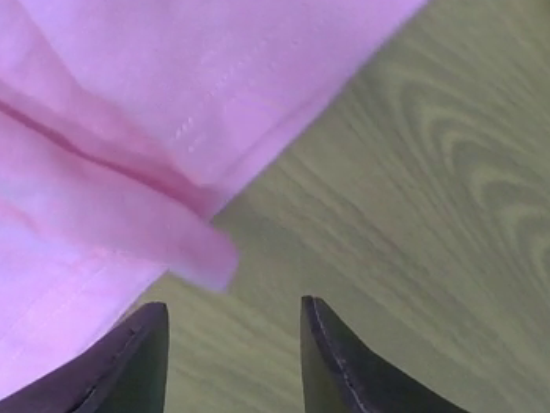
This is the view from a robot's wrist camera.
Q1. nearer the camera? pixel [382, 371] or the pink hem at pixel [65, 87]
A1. pixel [382, 371]

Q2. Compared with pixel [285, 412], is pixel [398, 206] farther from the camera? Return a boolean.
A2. false

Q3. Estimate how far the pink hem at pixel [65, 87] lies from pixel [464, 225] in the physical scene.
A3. 139 millimeters

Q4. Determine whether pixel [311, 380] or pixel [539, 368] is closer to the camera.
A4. pixel [311, 380]

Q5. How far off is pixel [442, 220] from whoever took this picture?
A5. 216 millimeters

